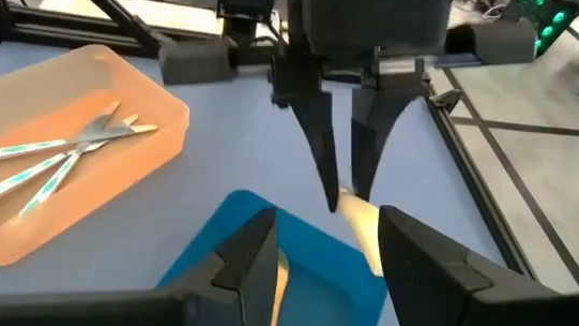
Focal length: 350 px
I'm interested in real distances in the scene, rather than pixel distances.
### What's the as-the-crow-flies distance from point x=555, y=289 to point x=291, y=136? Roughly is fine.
approximately 161 centimeters

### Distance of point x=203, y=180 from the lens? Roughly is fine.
approximately 45 centimeters

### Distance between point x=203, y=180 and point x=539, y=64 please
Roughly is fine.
approximately 363 centimeters

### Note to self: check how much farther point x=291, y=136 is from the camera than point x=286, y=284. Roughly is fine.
approximately 16 centimeters

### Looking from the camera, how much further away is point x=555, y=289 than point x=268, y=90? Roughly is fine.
approximately 88 centimeters

